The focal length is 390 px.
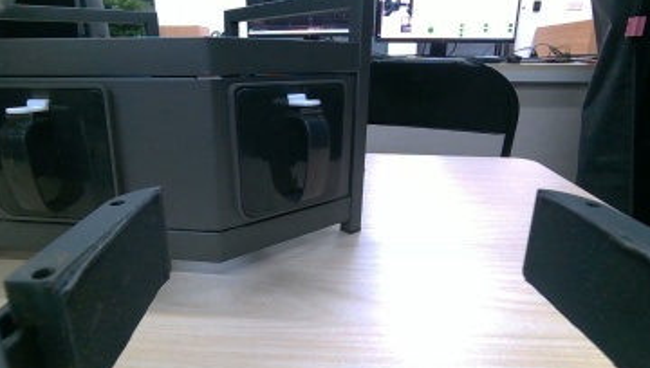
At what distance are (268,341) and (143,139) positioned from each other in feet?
0.352

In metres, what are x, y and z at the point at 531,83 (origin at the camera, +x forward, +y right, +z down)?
(1.489, 0.771, -0.375)

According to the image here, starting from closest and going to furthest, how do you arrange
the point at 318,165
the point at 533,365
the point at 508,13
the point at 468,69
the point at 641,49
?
1. the point at 533,365
2. the point at 318,165
3. the point at 468,69
4. the point at 641,49
5. the point at 508,13

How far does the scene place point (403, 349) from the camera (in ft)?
0.528

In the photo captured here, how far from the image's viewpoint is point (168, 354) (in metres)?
0.152

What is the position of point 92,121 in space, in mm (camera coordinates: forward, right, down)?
(178, -109, -29)

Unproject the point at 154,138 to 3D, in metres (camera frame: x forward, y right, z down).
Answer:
(0.179, -0.080, -0.021)

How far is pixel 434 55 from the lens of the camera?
1825mm

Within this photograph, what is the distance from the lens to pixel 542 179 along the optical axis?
1.309 ft

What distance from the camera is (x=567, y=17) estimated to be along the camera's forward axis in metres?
3.702

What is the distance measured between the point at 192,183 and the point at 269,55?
7.1 cm

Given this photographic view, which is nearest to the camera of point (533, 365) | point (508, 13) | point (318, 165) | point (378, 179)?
point (533, 365)

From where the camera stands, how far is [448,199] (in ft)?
1.093

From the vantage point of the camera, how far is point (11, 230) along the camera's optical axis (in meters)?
0.213

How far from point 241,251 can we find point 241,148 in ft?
0.175

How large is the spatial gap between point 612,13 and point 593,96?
0.780 feet

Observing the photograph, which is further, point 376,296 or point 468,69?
point 468,69

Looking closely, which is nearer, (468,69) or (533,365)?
(533,365)

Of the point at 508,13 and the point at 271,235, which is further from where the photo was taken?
the point at 508,13

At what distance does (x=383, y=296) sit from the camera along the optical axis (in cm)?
19.6

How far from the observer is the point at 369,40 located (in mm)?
222

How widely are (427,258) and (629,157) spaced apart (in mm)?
1296

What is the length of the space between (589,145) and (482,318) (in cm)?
133.3
